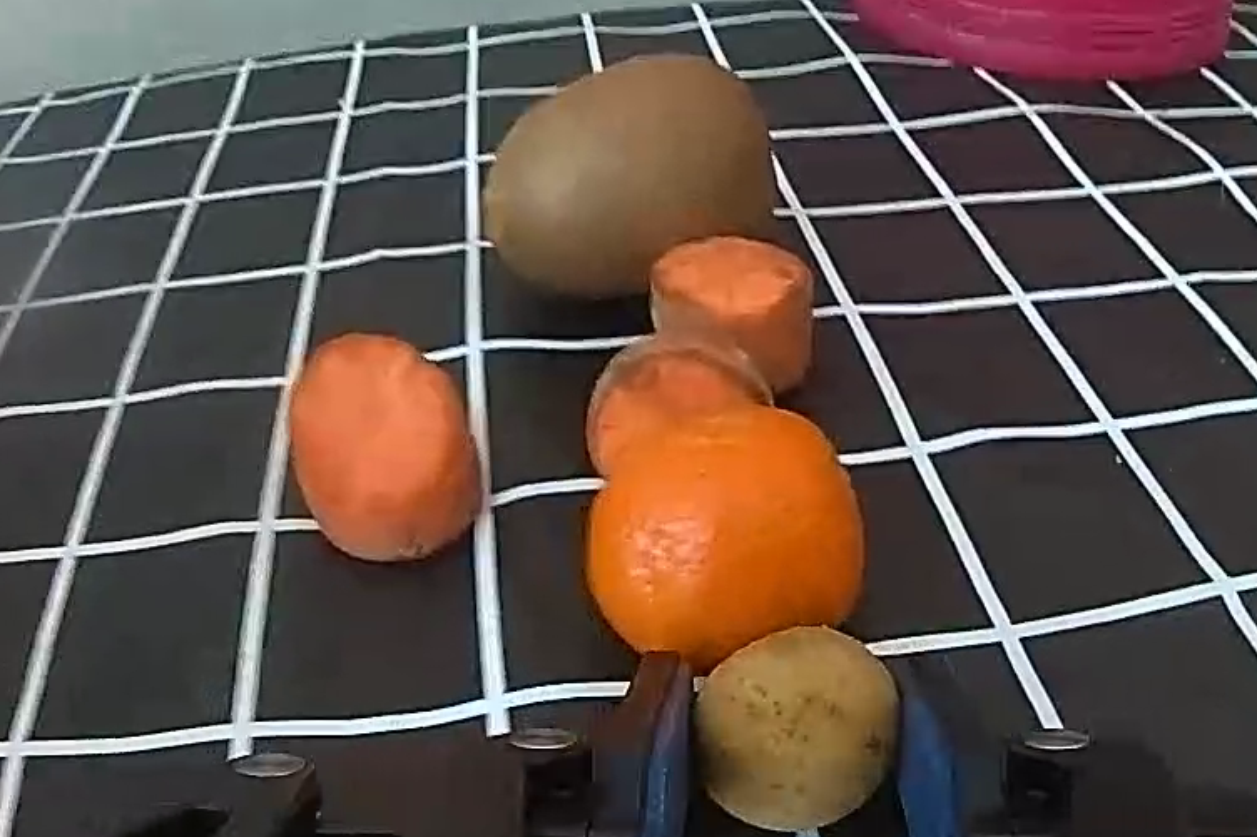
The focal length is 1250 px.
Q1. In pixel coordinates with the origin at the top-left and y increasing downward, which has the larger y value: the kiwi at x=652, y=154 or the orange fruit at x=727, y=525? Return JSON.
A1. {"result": "the orange fruit"}

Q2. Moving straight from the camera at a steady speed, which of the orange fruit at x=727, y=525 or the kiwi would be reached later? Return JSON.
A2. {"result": "the kiwi"}

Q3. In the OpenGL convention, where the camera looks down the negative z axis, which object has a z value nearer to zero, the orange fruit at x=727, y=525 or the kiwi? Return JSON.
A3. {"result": "the orange fruit"}

